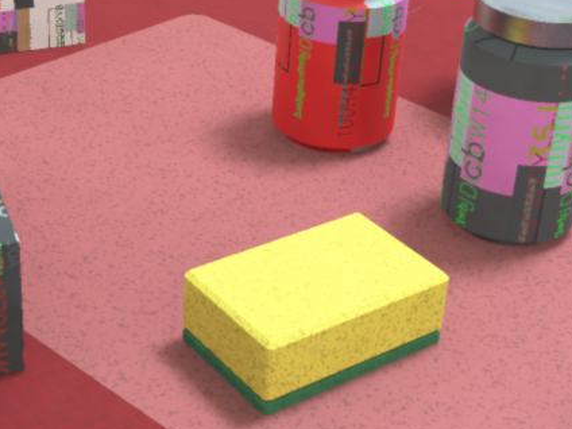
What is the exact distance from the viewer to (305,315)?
47.0 cm

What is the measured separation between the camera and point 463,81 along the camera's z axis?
1.834 feet

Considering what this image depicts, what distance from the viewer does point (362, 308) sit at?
0.477m

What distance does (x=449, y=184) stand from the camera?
0.584 m

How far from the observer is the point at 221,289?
0.480m

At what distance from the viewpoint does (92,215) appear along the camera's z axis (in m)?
0.581

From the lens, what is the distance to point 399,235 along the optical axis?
0.584 meters
